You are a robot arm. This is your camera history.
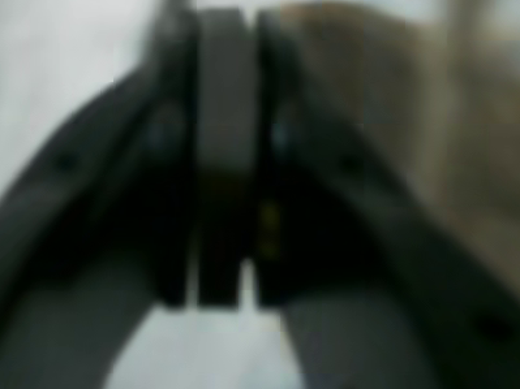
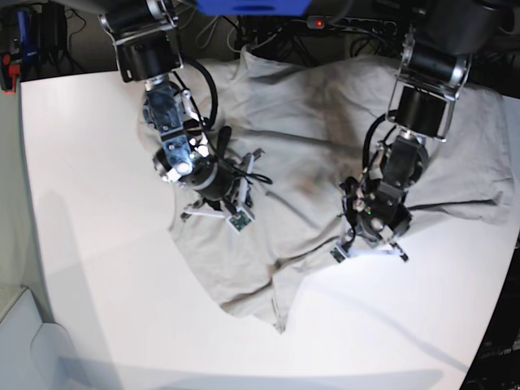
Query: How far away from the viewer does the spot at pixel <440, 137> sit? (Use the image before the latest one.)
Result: 12.5 cm
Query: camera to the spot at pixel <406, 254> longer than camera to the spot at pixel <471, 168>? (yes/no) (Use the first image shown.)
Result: No
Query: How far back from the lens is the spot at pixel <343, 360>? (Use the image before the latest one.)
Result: 8.6 cm
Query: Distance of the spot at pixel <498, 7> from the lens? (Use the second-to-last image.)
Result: 10.9 cm
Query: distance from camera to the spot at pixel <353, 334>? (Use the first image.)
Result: 8.1 cm
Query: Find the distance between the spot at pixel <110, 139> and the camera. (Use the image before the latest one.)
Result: 8.8 cm
